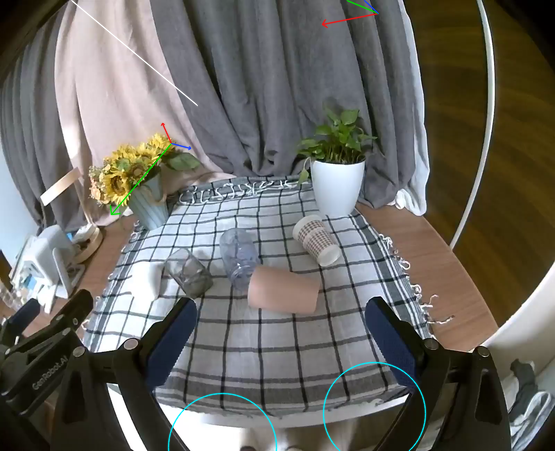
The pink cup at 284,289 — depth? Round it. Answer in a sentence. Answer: The distance between the camera and the pink cup at 284,289 comes out to 32 cm.
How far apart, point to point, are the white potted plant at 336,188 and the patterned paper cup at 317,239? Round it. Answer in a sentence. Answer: Going straight from the white potted plant at 336,188 to the patterned paper cup at 317,239 covers 16 cm.
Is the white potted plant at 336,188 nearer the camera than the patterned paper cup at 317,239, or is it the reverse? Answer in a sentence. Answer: Comparing how far the white potted plant at 336,188 and the patterned paper cup at 317,239 are from the camera, the nearer is the patterned paper cup.
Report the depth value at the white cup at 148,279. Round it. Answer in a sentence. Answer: The depth of the white cup at 148,279 is 36 cm.
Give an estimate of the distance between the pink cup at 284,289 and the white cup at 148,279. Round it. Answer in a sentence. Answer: The pink cup at 284,289 and the white cup at 148,279 sit about 27 cm from each other.
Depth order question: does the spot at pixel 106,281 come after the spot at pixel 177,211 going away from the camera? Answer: no
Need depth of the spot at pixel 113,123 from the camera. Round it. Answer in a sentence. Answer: The z-distance from the camera to the spot at pixel 113,123 is 45 cm.
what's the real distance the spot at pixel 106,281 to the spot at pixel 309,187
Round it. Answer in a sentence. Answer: The estimated distance from the spot at pixel 309,187 to the spot at pixel 106,281 is 67 cm.
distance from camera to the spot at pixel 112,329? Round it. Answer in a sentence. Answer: As far as I can tell, the spot at pixel 112,329 is 32 cm from the camera.
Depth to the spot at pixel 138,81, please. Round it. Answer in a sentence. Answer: The camera is separated from the spot at pixel 138,81 by 39 cm.
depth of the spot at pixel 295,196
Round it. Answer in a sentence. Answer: Seen from the camera, the spot at pixel 295,196 lies at a depth of 65 cm.
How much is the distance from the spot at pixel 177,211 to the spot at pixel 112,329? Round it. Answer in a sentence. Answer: The straight-line distance between the spot at pixel 177,211 and the spot at pixel 112,329 is 44 cm.
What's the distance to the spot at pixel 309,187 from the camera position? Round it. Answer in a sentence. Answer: The estimated depth of the spot at pixel 309,187 from the camera is 66 cm.
